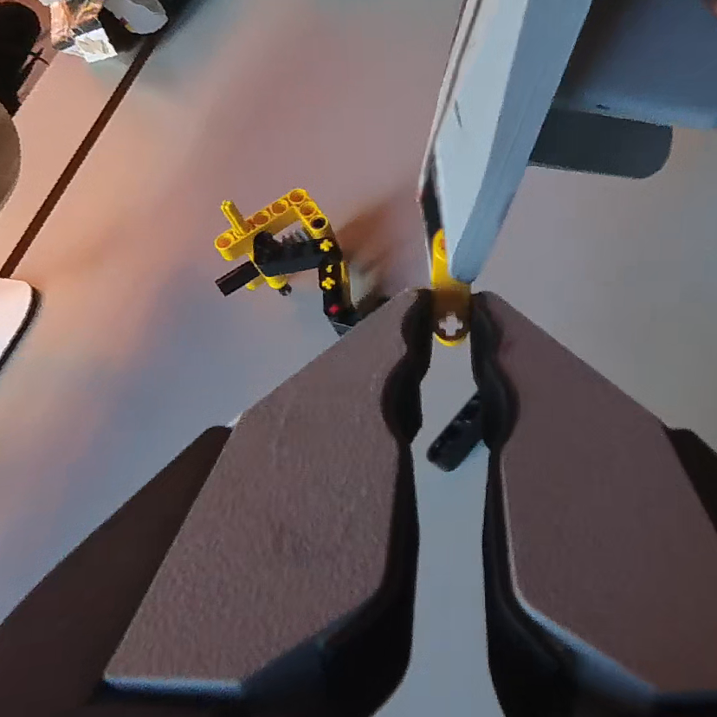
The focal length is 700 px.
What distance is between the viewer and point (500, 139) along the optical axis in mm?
127

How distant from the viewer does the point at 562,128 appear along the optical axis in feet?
0.541

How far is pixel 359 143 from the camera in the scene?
1.056 feet

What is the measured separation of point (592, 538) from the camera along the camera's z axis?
0.249 feet

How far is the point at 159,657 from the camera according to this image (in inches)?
2.75

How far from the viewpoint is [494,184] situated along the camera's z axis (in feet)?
0.424

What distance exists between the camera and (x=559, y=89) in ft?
0.428

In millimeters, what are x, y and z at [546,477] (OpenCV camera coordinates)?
(24, 15, 85)

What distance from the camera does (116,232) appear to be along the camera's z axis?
419 millimetres

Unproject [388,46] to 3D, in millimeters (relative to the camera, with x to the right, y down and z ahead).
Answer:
(18, -156, 350)

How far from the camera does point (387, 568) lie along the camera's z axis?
0.075 metres
